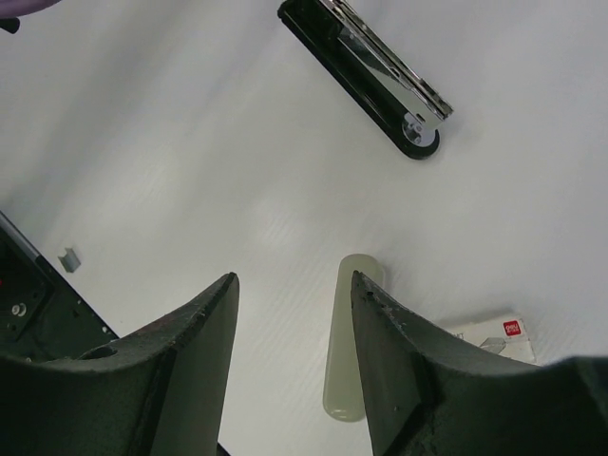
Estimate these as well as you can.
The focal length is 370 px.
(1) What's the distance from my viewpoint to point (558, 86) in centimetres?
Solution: about 26.3 cm
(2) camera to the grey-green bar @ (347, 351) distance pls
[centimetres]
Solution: about 23.0 cm
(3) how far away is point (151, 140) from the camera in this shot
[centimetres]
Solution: about 37.8 cm
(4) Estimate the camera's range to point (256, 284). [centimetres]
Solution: about 31.0 cm
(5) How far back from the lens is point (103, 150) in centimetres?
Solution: about 39.8 cm
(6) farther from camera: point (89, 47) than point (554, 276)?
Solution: yep
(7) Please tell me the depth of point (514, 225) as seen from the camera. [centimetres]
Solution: about 25.6 cm
